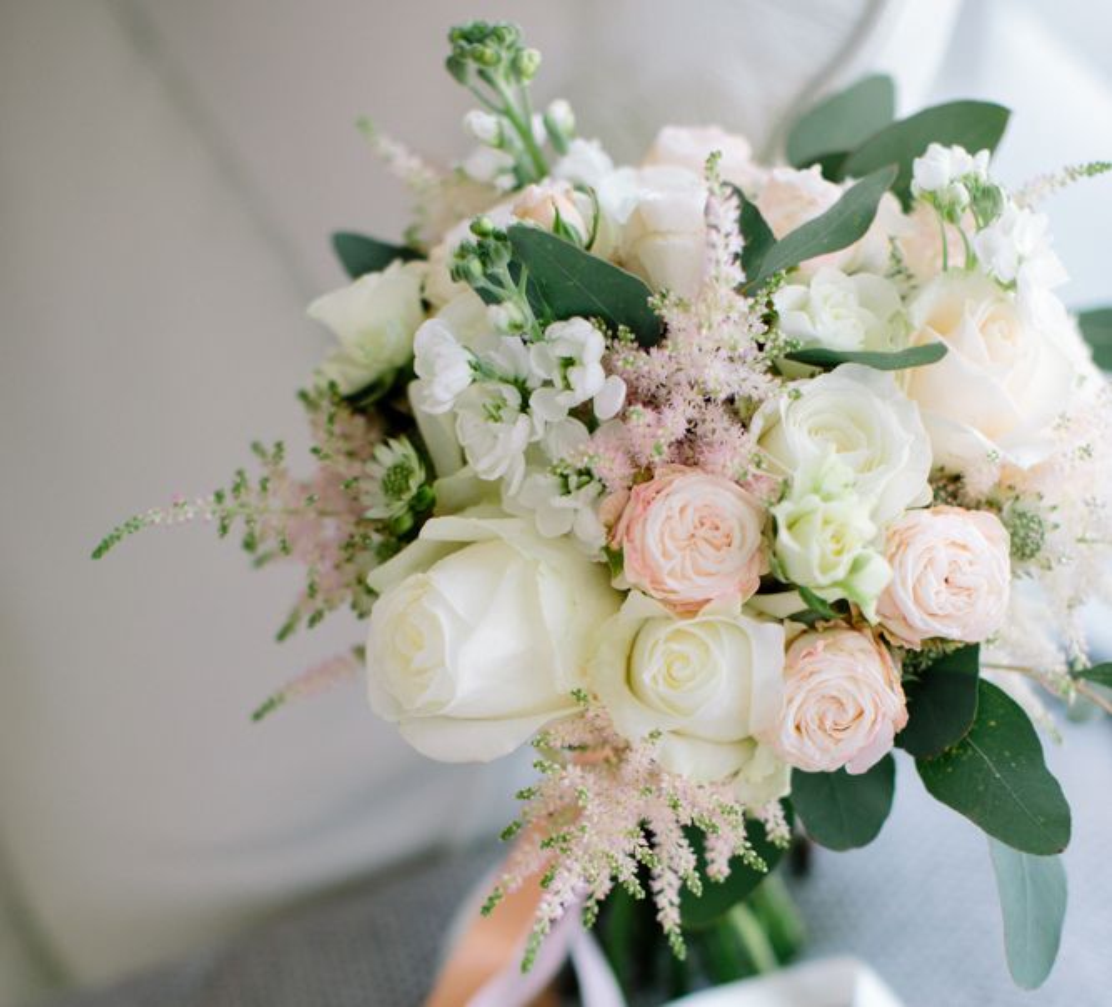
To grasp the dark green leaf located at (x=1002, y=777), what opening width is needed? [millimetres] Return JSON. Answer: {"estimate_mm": 36}
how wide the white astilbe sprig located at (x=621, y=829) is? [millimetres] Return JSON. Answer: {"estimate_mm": 93}
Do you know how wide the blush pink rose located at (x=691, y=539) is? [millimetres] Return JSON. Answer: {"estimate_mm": 48}
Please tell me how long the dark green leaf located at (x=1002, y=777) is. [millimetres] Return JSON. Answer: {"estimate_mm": 63}
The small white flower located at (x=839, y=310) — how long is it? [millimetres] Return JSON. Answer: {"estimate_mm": 42}
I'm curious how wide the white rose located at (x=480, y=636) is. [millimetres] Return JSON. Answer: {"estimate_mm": 78}
